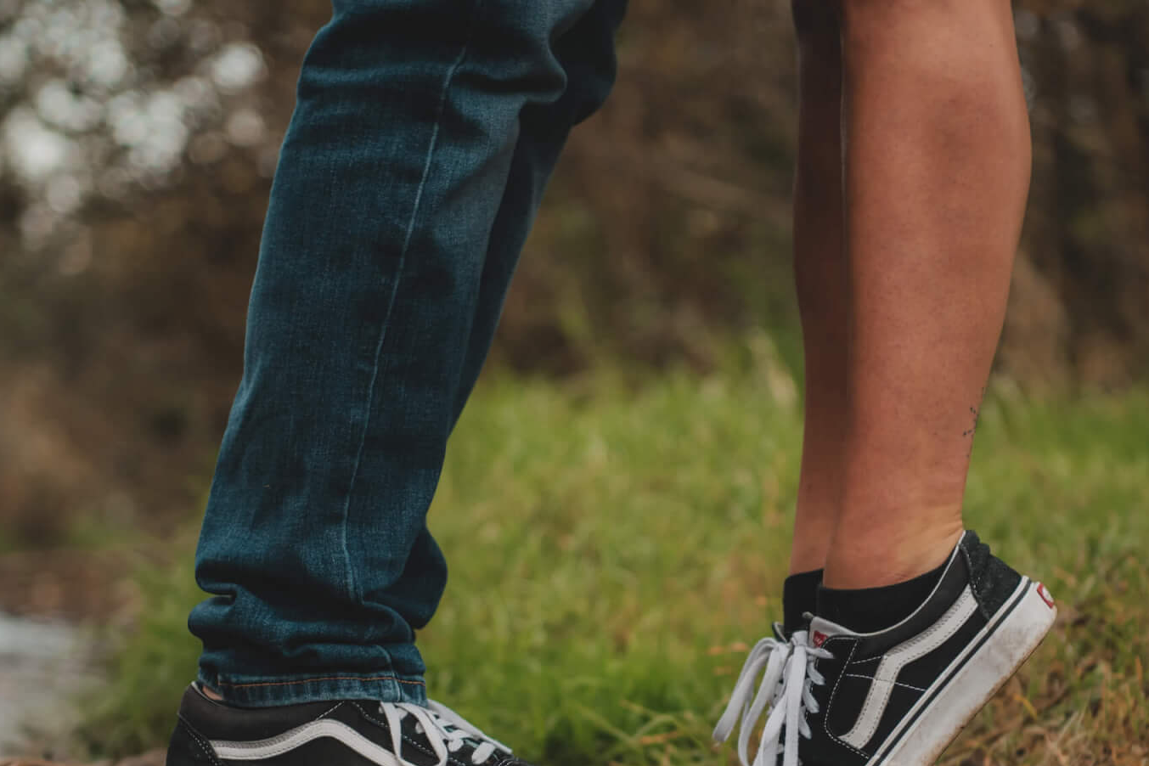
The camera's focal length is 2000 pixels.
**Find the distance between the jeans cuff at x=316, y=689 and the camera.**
122.7 centimeters.

